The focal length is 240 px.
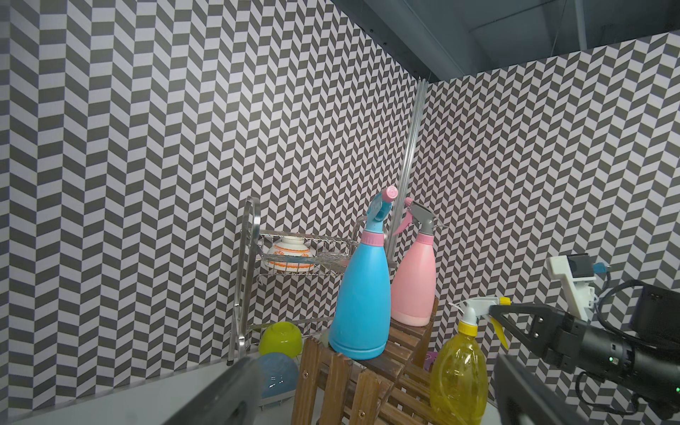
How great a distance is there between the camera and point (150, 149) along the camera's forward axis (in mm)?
468

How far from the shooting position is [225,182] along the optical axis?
571 mm

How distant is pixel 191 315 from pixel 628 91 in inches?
45.02

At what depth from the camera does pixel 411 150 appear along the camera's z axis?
0.910m

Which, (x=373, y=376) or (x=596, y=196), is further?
(x=596, y=196)

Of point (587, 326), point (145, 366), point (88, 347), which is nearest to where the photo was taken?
point (587, 326)

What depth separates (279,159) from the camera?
64.3 centimetres

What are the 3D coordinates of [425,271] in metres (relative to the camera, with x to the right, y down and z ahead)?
(0.117, 0.074, 0.400)

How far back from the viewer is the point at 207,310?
59.4 cm

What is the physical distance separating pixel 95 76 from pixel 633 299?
1.145 meters

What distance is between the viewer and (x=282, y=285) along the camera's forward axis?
733 mm

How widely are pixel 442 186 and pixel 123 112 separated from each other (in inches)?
33.12

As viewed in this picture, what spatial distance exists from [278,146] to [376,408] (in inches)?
23.04

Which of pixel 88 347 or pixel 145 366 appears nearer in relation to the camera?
pixel 88 347

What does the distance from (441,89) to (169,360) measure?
1.099m

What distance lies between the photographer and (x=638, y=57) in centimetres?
54.2

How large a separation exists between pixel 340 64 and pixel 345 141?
20.6 cm

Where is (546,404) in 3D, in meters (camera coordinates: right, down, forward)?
(0.053, 0.047, 0.067)

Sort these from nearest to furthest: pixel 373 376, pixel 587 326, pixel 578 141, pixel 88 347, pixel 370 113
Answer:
pixel 373 376 → pixel 587 326 → pixel 88 347 → pixel 578 141 → pixel 370 113

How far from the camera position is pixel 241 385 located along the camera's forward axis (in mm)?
83

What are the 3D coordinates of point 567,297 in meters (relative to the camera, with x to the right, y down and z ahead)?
(0.284, 0.091, 0.319)

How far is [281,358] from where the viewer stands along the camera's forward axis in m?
0.518

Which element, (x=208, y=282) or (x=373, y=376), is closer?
(x=373, y=376)
